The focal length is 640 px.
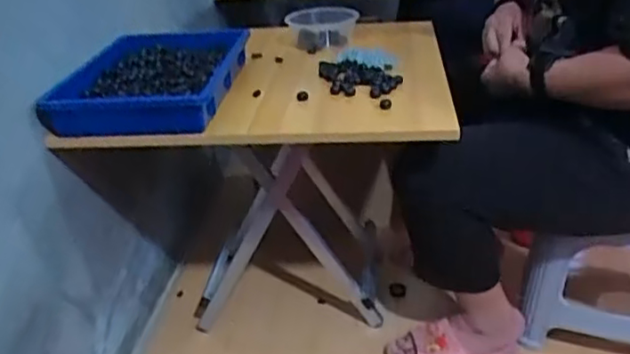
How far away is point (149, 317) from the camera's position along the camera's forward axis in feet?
4.355

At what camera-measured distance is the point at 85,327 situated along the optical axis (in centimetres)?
104.6

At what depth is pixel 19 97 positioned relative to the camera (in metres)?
0.908

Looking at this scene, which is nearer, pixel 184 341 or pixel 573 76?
pixel 573 76

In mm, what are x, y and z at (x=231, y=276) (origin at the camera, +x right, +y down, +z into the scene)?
(-174, 207, 1330)

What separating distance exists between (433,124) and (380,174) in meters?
0.606

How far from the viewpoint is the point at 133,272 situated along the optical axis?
1.263 metres

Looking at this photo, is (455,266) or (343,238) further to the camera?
(343,238)

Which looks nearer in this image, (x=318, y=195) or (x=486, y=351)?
(x=486, y=351)

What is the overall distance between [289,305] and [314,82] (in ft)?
1.687

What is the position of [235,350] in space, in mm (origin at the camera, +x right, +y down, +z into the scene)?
(-162, 354, 1299)

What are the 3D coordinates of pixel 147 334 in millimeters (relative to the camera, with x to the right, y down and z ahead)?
(-347, 327, 1321)

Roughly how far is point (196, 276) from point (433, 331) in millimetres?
593

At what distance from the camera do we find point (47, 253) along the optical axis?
0.939m

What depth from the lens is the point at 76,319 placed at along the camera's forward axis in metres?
1.012

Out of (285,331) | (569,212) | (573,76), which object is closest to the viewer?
(573,76)

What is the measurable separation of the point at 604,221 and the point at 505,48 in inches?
12.34

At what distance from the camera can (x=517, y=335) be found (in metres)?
1.210

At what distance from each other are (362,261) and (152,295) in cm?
46.9

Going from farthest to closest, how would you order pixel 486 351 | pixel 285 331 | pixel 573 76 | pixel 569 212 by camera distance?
pixel 285 331
pixel 486 351
pixel 569 212
pixel 573 76

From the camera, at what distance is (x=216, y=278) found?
1.438 meters

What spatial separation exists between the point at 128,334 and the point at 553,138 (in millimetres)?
857

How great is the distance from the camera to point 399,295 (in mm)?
1369
